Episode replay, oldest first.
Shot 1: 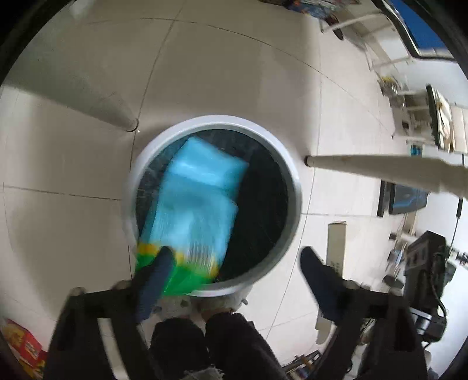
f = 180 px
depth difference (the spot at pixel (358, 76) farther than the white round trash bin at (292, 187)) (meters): 0.388
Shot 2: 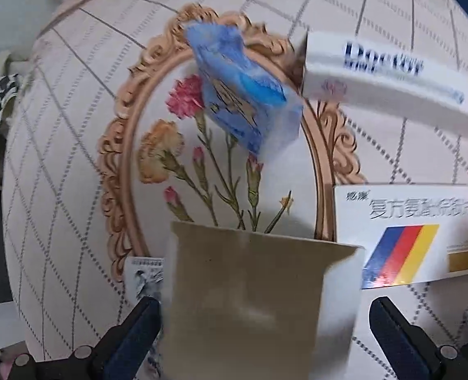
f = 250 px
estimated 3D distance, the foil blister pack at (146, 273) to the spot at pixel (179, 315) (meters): 0.100
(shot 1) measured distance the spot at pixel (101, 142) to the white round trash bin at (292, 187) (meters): 0.464
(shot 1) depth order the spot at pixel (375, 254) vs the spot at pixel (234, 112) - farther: spot at pixel (375, 254)
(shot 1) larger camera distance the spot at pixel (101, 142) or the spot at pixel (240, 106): spot at pixel (240, 106)
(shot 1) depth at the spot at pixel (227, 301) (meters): 0.477
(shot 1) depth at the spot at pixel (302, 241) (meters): 0.649
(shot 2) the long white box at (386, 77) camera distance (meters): 0.148
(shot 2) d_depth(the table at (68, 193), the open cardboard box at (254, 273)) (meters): 0.125
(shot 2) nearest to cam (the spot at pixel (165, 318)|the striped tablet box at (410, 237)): spot at pixel (165, 318)
